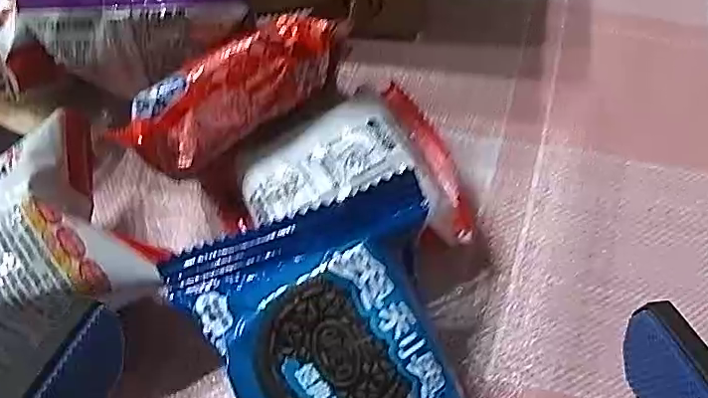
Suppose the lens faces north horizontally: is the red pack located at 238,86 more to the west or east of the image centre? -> West
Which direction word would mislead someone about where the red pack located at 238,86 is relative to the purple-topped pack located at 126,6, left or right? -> Left
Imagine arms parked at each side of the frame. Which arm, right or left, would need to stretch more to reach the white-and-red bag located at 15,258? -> Right
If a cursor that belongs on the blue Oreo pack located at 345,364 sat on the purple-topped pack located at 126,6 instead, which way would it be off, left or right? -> Left
